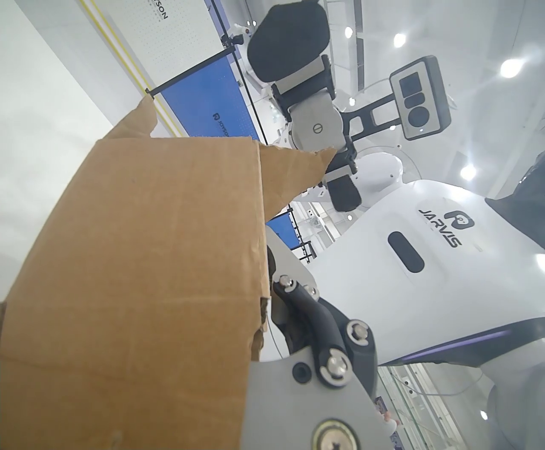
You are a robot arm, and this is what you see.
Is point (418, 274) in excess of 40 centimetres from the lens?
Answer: No.
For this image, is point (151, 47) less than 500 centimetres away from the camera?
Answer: Yes.
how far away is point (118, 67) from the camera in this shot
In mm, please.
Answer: 2103 millimetres.
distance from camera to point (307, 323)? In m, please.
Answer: 0.072 metres.
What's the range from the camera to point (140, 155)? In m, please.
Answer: 0.089 metres.
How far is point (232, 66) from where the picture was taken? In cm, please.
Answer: 244.2 centimetres.
